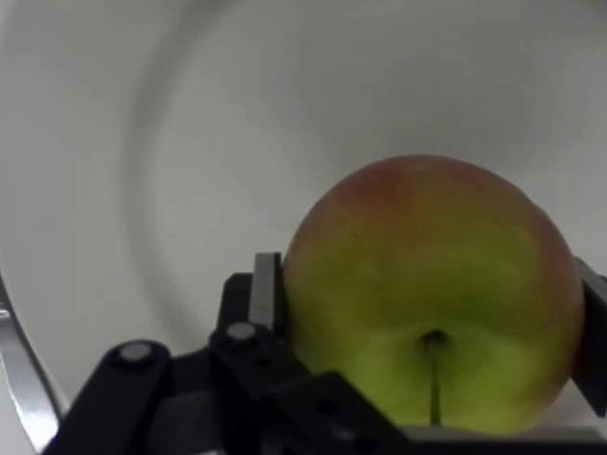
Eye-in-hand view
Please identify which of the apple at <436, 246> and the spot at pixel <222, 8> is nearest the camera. apple at <436, 246>
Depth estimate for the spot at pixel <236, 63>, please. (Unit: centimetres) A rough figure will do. 19
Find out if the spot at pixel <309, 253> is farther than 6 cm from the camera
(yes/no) yes
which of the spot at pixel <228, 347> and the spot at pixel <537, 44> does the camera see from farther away spot at pixel <537, 44>
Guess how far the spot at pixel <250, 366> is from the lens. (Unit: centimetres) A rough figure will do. 11
